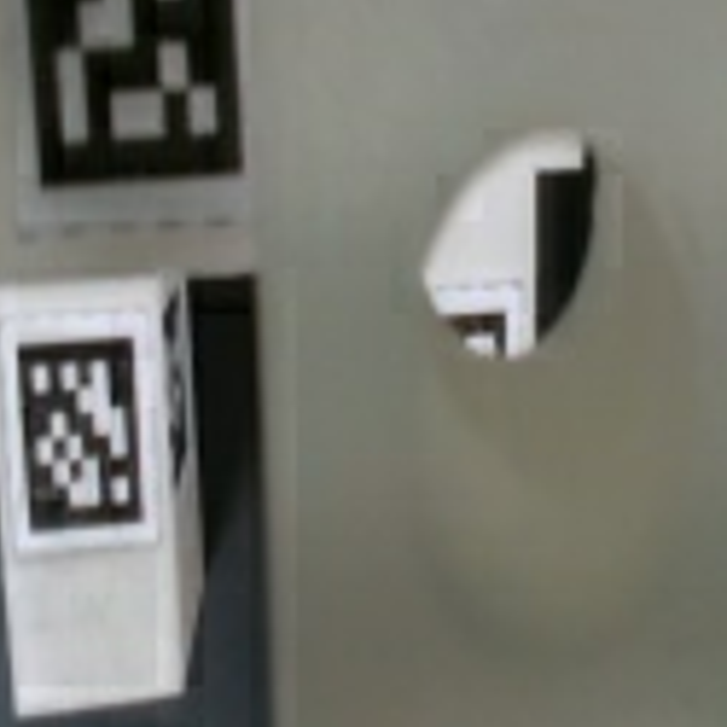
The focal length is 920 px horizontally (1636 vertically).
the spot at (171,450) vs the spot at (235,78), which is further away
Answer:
The spot at (171,450).
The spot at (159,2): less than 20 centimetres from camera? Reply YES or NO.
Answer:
YES.
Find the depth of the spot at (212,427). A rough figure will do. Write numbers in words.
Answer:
Twenty centimetres.
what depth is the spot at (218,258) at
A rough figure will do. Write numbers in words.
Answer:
Ten centimetres.
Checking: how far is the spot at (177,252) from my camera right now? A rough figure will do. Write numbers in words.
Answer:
Ten centimetres.
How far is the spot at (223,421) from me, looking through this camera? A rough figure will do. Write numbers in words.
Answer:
Twenty centimetres.
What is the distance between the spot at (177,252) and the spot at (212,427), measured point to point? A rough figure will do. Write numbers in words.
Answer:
Eleven centimetres.
